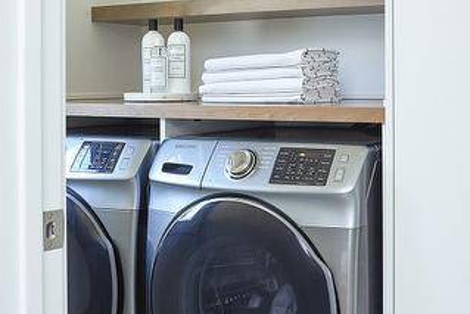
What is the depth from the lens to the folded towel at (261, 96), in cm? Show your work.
Opposite edges: (199, 94), (339, 94)
Physical size across the view ≈ 37.9 cm
Size in pixels = 339 − 199 = 140 px
Focal length ≈ 820 px
Depth = focal length × physical size / size in pixels = 820 × 37.9 / 140 = 222.0 cm
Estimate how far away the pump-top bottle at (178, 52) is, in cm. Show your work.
Opposite edges: (178, 18), (179, 95)
Physical size across the view ≈ 23.9 cm
Size in pixels = √((179 − 178)² + (95 − 18)²) = 77 px
Depth = focal length × physical size / size in pixels = 820 × 23.9 / 77 = 254.5 cm
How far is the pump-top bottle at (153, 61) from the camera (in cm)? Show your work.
Opposite edges: (153, 20), (153, 95)
Physical size across the view ≈ 23.1 cm
Size in pixels = 95 − 20 = 75 px
Depth = focal length × physical size / size in pixels = 820 × 23.1 / 75 = 252.6 cm
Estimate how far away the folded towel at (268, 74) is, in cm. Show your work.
Opposite edges: (201, 77), (334, 71)
Physical size across the view ≈ 36.0 cm
Size in pixels = √((334 − 201)² + (77 − 71)²) = 133 px
Depth = focal length × physical size / size in pixels = 820 × 36.0 / 133 = 222.0 cm
